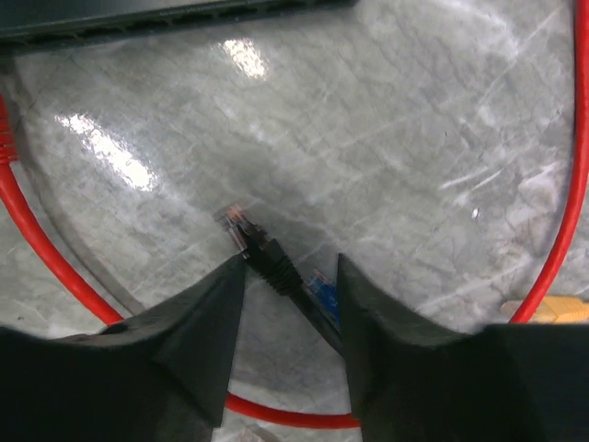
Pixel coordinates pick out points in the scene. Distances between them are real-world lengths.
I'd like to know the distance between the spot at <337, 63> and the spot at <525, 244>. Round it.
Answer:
12 cm or so.
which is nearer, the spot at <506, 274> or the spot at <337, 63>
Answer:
That would be the spot at <337, 63>.
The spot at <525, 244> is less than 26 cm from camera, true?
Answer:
yes
